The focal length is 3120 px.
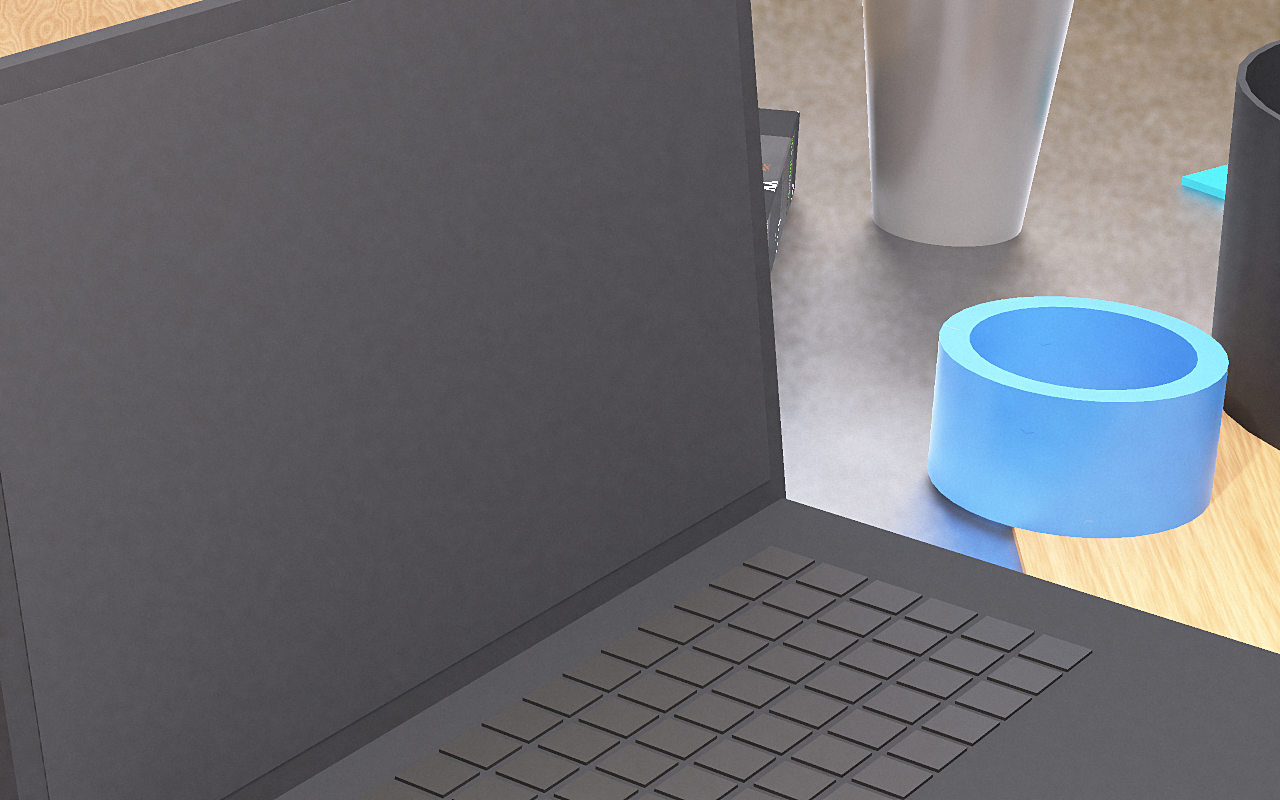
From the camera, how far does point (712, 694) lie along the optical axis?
34.54 inches

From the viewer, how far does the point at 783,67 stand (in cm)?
151.7

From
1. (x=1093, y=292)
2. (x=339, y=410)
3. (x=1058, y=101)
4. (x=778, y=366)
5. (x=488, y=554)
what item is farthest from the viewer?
(x=1058, y=101)

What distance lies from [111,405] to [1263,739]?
1.104ft

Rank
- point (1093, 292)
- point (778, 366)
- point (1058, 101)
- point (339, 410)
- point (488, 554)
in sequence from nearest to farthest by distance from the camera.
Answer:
point (339, 410) → point (488, 554) → point (778, 366) → point (1093, 292) → point (1058, 101)

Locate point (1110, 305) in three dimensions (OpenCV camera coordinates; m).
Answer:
(0.163, -0.033, 1.081)

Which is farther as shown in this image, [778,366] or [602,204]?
[778,366]

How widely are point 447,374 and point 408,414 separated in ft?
0.06

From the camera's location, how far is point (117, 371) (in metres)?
0.75

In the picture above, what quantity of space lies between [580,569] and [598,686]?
0.05 meters

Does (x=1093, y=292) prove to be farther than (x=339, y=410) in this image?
Yes

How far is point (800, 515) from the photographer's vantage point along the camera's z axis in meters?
0.99

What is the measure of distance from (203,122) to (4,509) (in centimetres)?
10.9

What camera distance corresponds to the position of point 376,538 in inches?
32.84

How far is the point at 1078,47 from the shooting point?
1576 millimetres

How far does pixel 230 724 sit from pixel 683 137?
245mm

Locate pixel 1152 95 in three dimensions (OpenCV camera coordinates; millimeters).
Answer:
(246, -146, 1503)

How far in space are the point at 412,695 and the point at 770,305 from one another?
0.659 ft

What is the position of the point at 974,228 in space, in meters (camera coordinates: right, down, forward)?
(0.137, -0.070, 1.282)

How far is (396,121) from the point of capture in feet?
2.70

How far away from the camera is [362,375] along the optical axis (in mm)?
822

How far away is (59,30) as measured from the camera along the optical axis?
9.480 ft
